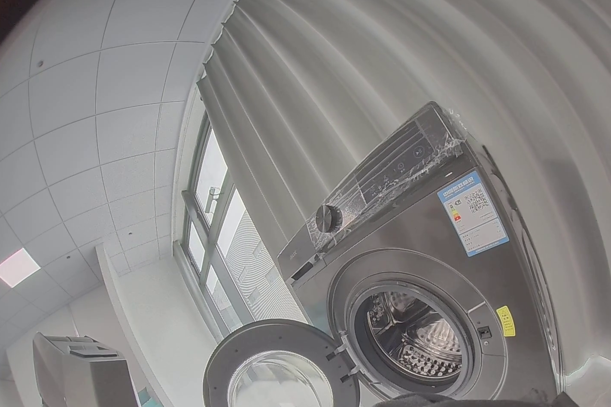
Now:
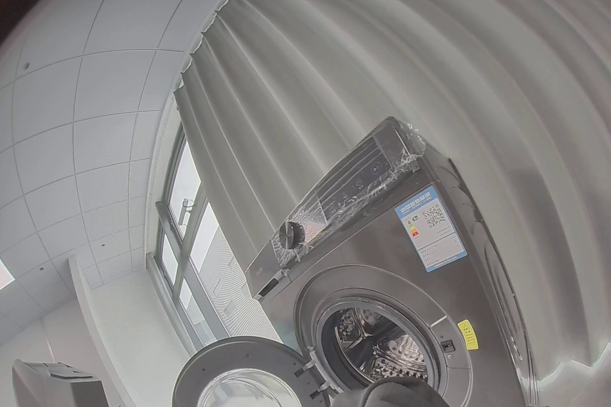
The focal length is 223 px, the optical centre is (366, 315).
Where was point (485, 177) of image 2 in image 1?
[520, 166]
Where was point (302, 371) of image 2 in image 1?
[333, 354]
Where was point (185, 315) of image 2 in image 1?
[211, 301]
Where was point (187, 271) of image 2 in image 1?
[214, 257]
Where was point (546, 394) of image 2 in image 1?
[572, 389]
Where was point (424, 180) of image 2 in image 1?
[466, 165]
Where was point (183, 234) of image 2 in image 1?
[209, 221]
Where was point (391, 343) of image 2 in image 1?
[420, 331]
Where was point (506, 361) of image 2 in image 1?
[542, 350]
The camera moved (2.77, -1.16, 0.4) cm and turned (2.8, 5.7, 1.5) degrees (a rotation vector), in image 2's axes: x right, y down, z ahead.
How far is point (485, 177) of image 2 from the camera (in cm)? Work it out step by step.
In image 1: (520, 166)
Lens distortion: too large to triangulate
Depth by eye: about 55.4 cm
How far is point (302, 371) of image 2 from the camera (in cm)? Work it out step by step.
In image 1: (333, 354)
Lens distortion: small
Without the rotation = (333, 354) rotated by (-2.8, -5.7, -1.5) degrees = (311, 367)
Parallax in x = 311 - 302 = 9 px, too small to triangulate
Depth by eye: about 59.4 cm
